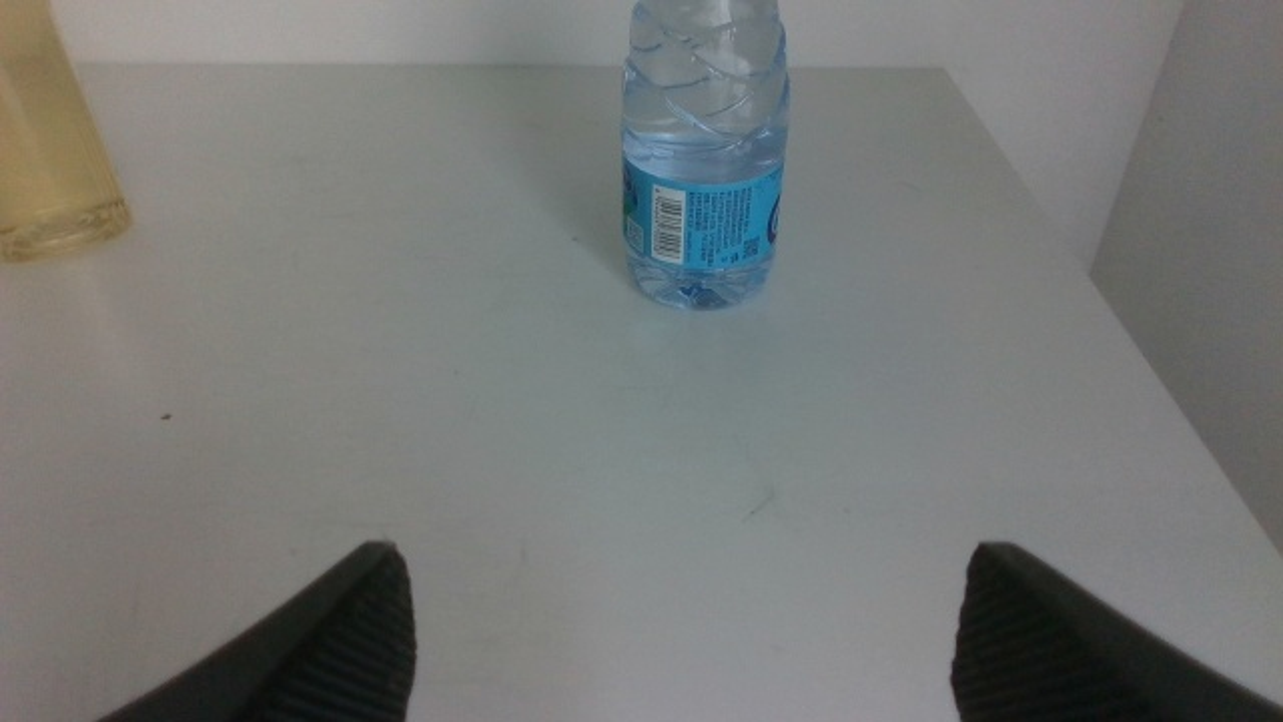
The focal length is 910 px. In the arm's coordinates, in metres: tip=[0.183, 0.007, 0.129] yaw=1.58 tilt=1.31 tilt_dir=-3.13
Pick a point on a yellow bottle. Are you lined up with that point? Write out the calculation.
Yellow bottle: pixel (49, 139)
Where the gripper would land if it went straight down: below the image
Offset right in the image ≈ -0.267 m
Offset up in the image ≈ 0.298 m
Image right, in the arm's axes = (cos(yaw), sin(yaw)) = (cos(1.58), sin(1.58)) = (-0.009, 1.000)
Image up, in the arm's axes = (-sin(yaw), cos(yaw)) = (-1.000, -0.009)
Move = offset right · image right + offset up · image up = -0.267 · (-0.009, 1.000) + 0.298 · (-1.000, -0.009) = (-0.296, -0.270) m
New position = tip + move = (0.183, 0.007) + (-0.296, -0.270) = (-0.113, -0.263) m
Distance to move = √((-0.296)² + (-0.270)²) = 0.401 m
Lined up (within 0.02 m)? 0.401 ≥ 0.02, so no
